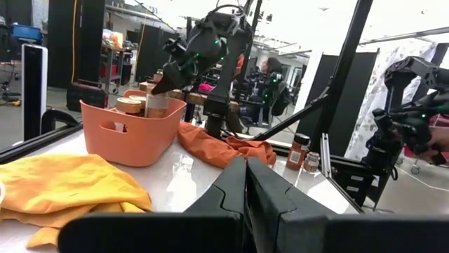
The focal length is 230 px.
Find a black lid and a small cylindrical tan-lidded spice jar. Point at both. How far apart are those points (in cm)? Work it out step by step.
Black lid: at (302, 139), depth ≈ 67.0 cm
Small cylindrical tan-lidded spice jar: at (156, 107), depth ≈ 59.1 cm
Difference in the image plane ≈ 41.3 cm
Depth difference = 67.0 - 59.1 = 7.9 cm
Total distance = √(difference in the image plane² + depth difference²) = √(41.3² + 7.9²) = 42.0 cm
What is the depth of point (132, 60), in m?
4.806
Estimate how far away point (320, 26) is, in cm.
434.4
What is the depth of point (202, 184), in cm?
49.0
